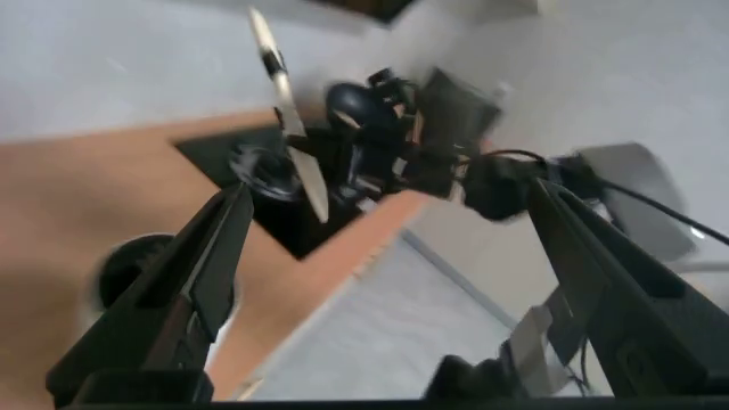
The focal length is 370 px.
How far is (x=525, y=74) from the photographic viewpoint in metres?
1.972

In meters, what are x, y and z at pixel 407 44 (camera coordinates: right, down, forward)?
(0.200, -0.740, 1.692)

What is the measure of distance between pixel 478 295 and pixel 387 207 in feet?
4.754

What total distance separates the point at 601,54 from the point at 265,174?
1.793 meters

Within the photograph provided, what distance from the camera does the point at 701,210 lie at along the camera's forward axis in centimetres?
180.3

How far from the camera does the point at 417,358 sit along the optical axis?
177.2cm

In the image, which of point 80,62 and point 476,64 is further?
point 476,64

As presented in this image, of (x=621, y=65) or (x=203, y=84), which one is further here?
(x=621, y=65)

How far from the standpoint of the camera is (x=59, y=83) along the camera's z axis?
61.3 centimetres

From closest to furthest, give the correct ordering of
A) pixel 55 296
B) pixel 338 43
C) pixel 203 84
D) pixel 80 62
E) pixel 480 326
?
1. pixel 55 296
2. pixel 80 62
3. pixel 203 84
4. pixel 338 43
5. pixel 480 326

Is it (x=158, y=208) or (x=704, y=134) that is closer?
(x=158, y=208)

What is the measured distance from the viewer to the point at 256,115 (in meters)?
1.076

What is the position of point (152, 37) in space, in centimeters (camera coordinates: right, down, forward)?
(-39.5, -31.9, 69.2)

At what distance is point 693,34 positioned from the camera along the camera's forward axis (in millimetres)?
1622

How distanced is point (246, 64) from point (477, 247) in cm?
167.6

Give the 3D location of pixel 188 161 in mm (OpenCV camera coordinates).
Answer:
(-372, -99, 792)

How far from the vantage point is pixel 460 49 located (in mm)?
2076

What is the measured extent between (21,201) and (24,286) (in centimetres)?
15.2

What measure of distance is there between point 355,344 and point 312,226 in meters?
0.966

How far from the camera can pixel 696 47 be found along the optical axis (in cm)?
163.1

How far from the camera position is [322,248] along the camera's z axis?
32.26 inches

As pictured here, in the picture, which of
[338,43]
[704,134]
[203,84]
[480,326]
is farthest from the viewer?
[480,326]

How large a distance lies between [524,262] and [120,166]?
1992 millimetres
